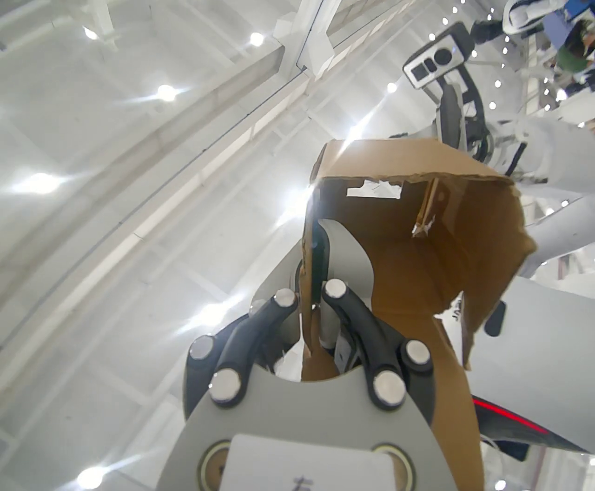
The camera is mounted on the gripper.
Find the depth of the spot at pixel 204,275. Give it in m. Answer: 3.88 metres
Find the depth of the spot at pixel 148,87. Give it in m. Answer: 3.40 metres
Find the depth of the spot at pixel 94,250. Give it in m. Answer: 3.29 metres
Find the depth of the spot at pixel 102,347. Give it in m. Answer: 3.43 metres
